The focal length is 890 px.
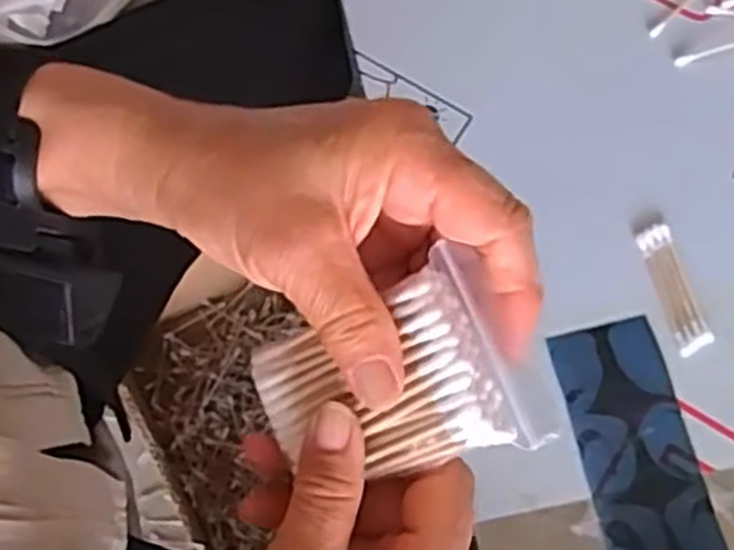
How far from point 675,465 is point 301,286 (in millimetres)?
295

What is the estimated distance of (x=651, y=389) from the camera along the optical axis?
486 mm

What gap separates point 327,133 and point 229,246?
44 millimetres

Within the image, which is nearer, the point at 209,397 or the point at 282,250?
the point at 282,250

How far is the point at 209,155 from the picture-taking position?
0.879 feet

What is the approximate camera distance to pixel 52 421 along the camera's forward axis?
372mm

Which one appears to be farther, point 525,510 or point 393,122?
point 525,510

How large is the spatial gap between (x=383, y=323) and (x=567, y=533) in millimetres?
247

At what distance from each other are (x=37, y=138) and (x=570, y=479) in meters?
0.314

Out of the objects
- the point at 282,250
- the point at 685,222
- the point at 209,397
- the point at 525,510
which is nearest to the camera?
the point at 282,250

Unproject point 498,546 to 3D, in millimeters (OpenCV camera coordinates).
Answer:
(67, 139, 454)

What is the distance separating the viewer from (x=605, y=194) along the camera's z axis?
20.49 inches

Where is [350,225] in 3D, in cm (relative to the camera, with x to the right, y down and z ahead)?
(-0.5, -1.4, 26.4)

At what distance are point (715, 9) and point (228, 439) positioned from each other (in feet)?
1.834

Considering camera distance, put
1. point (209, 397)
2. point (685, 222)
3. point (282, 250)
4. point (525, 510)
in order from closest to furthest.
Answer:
point (282, 250) < point (525, 510) < point (685, 222) < point (209, 397)

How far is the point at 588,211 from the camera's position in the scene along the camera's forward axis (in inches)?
20.38

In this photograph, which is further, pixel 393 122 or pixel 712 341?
pixel 712 341

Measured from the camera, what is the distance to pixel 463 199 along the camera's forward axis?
0.257 meters

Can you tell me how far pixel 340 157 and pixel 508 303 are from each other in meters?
0.066

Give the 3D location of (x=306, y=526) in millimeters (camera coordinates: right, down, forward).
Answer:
(-18, 75, 263)

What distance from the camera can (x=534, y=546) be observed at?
1.492 feet

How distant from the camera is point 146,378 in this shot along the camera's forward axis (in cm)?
90.2

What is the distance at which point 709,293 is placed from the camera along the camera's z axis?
50.1 centimetres
